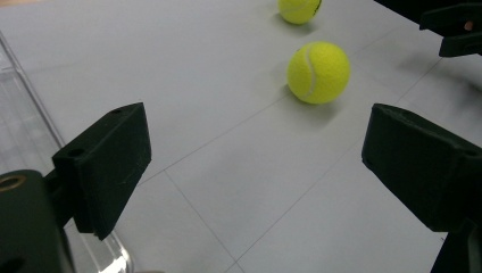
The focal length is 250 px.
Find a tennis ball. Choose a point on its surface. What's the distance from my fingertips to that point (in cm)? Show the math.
Where the fingertips would meet: pixel (251, 125), depth: about 10.8 cm
Tennis ball: pixel (318, 66), depth: about 24.1 cm
Ahead = object depth - fingertip depth = 24.1 - 10.8 = 13.3 cm
Right of the fingertips: about 7.2 cm
Down from the fingertips: about -6.4 cm
Distance = sqrt(ahead^2 + right^2 + down^2) = sqrt(13.3^2 + 7.2^2 + (-6.4)^2) = 16.4 cm
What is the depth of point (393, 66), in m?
0.375
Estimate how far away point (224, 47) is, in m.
0.323
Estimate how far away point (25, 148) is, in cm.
19.5
